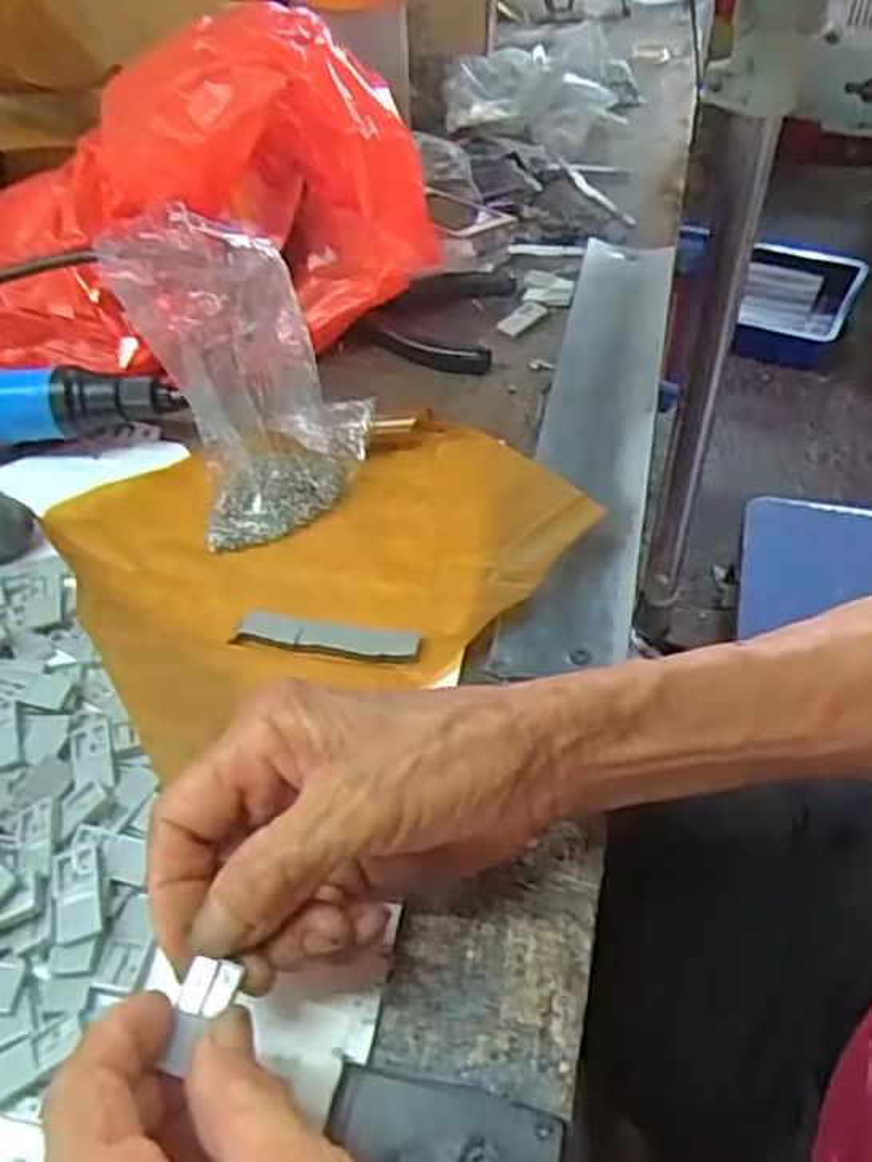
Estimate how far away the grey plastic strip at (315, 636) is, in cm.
35.1
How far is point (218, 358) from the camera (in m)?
0.35
